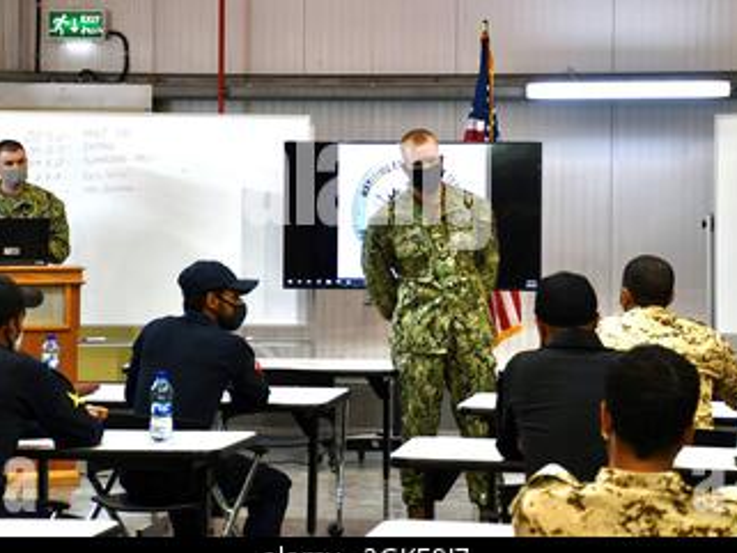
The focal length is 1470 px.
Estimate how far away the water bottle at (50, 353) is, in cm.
660.4
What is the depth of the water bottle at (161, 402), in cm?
493.8
